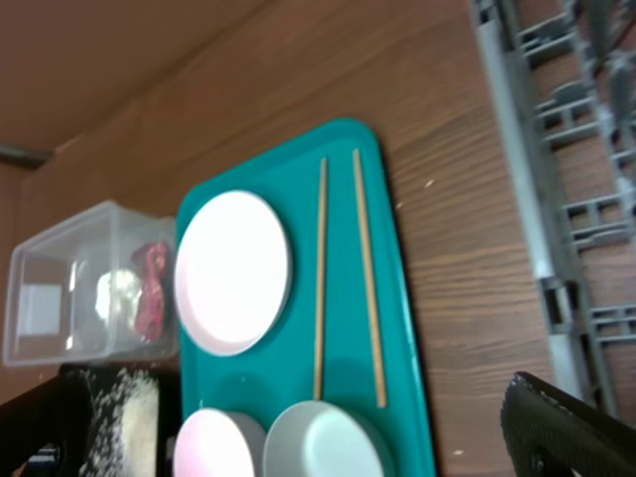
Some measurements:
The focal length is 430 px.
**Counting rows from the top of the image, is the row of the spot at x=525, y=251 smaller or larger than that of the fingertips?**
smaller

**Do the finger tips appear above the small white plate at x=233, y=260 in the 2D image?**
no

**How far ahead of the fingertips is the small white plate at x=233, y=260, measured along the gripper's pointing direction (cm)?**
37.7 centimetres

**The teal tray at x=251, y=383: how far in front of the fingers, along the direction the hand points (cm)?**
28.7 centimetres

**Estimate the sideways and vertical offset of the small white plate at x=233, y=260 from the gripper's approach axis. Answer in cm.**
7.6 centimetres left, 16.5 centimetres down

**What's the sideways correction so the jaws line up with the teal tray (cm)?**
5.1 centimetres left

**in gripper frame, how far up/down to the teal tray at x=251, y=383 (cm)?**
26.9 centimetres down

